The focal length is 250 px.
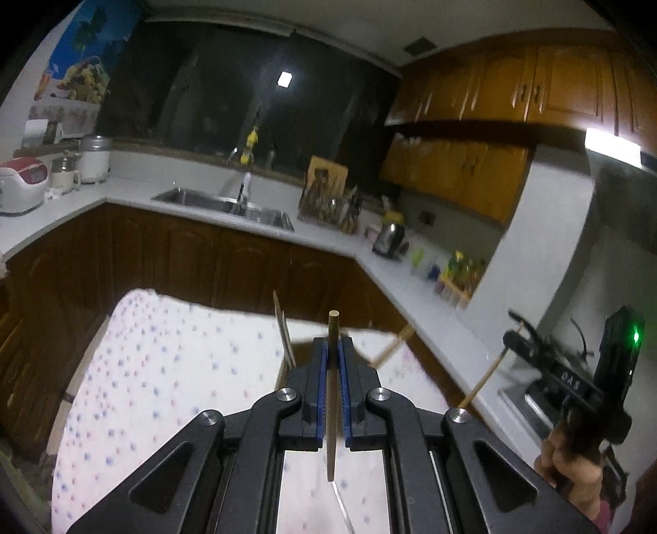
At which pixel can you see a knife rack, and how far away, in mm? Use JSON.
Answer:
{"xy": [333, 206], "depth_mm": 1718}

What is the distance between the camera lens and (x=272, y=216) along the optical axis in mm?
1561

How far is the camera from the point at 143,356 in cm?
38.6

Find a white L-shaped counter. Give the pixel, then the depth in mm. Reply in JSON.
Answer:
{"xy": [411, 284], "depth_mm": 1269}

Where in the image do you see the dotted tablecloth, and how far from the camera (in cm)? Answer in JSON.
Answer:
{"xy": [164, 370], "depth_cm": 38.7}

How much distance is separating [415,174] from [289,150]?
869mm

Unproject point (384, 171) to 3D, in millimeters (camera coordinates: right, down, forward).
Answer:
(423, -839, 1906)

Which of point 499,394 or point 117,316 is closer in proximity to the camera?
point 117,316

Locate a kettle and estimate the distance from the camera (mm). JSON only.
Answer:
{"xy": [390, 238], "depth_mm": 1602}

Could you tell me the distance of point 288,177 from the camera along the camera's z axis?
63.70 inches

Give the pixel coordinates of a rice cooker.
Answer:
[21, 185]

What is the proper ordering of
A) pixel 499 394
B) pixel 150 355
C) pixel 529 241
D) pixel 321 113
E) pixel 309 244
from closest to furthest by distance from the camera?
pixel 150 355
pixel 499 394
pixel 529 241
pixel 309 244
pixel 321 113

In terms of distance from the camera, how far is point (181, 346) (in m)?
0.456

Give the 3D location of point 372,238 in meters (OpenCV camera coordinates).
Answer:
(0.290, -0.271, 1.786)

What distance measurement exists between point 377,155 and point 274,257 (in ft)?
3.892

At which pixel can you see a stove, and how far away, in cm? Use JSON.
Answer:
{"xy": [534, 394], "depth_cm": 53.9}

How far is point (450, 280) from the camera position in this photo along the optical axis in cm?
134.2

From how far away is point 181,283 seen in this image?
1.130 metres

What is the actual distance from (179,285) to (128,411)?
975 mm

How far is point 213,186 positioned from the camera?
4.968ft

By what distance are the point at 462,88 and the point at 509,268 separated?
1.044 meters

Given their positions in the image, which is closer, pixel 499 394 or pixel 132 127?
pixel 499 394

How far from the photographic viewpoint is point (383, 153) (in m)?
1.789
